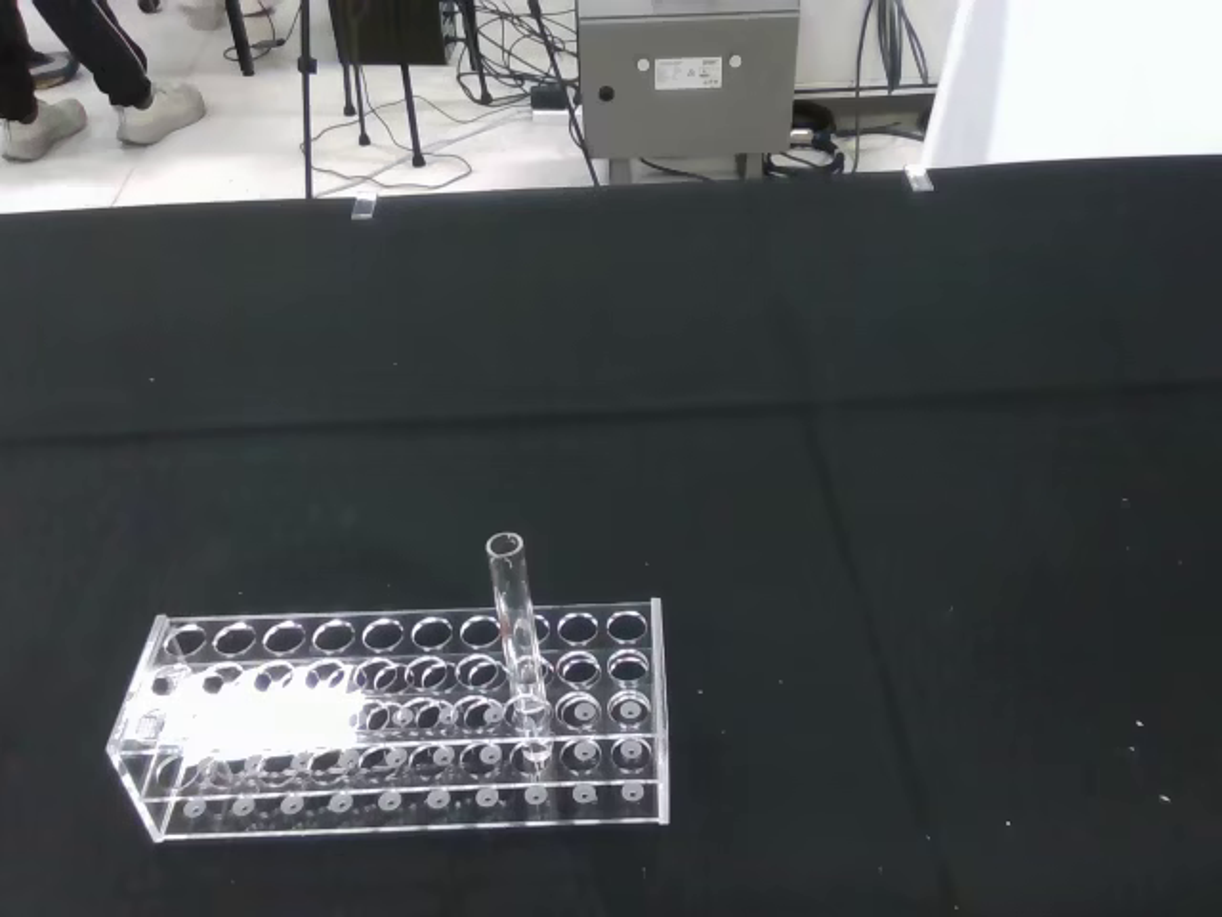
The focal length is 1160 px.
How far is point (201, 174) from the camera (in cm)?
249.4
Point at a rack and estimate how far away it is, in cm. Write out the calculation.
Position in the image: (382, 738)
Edge pixels: (382, 612), (390, 829)
Size in pixels = sqrt((390 - 382)^2 + (829 - 612)^2) = 217 px
Real size ≈ 10.4 cm
Depth = focal length * real size / size in pixels = 1160 * 10.4 / 217 = 55.6 cm
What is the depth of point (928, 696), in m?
0.618
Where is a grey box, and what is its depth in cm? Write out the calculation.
Position in the image: (688, 79)
Edge pixels: (581, 79), (793, 79)
Size in pixels = 793 - 581 = 212 px
Real size ≈ 37.9 cm
Depth = focal length * real size / size in pixels = 1160 * 37.9 / 212 = 207.4 cm
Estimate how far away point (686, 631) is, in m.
0.656
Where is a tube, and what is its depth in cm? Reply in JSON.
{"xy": [510, 621], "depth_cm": 51.9}
